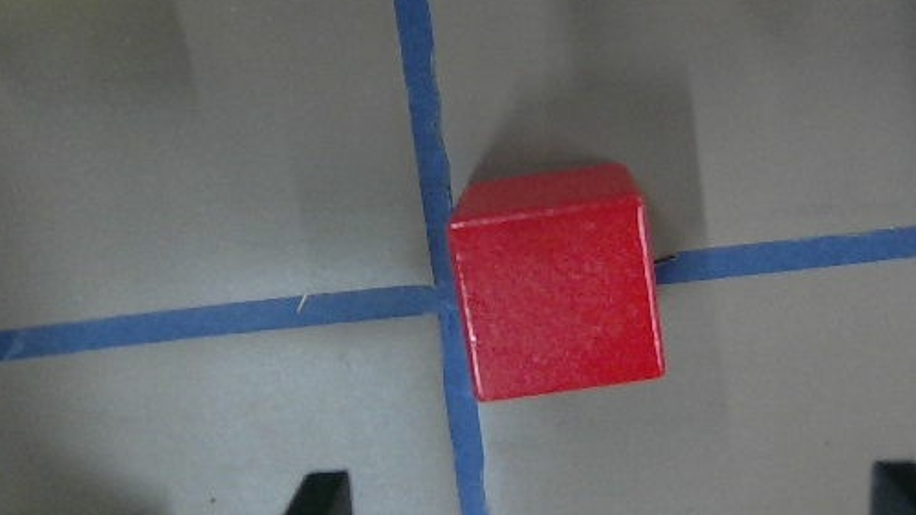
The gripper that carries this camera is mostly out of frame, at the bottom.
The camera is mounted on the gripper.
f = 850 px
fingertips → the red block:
6.2 centimeters.
